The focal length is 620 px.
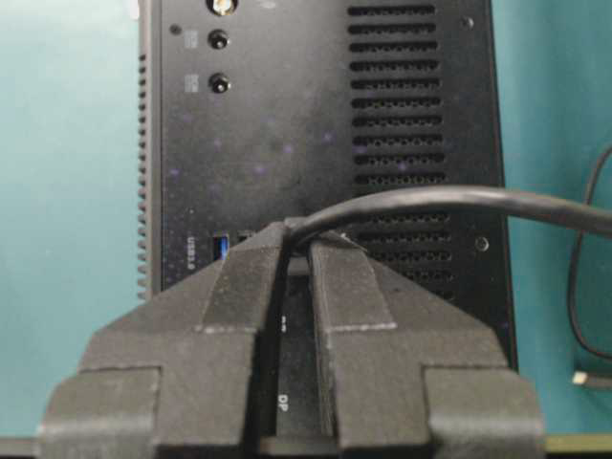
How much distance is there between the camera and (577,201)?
0.386 metres

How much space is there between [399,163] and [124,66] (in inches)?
9.29

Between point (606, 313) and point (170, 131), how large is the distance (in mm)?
309

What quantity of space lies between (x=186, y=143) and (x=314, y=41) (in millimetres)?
51

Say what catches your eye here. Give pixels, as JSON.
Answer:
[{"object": "cable", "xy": [459, 200]}]

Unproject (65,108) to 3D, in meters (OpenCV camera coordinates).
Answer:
(-0.141, -0.078, 0.371)

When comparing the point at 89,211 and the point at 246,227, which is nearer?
the point at 246,227

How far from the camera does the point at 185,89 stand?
19.3 cm

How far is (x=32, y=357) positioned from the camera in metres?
0.361

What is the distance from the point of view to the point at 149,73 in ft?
0.632

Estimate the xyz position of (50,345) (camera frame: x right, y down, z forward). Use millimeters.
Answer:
(-147, 62, 362)

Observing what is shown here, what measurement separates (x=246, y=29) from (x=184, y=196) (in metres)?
0.056

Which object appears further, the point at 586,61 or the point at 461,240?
the point at 586,61

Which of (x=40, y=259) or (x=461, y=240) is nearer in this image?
(x=461, y=240)

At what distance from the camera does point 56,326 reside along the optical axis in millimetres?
363

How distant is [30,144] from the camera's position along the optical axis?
37.0 cm

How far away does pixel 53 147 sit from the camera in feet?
1.213

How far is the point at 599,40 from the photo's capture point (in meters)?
0.392
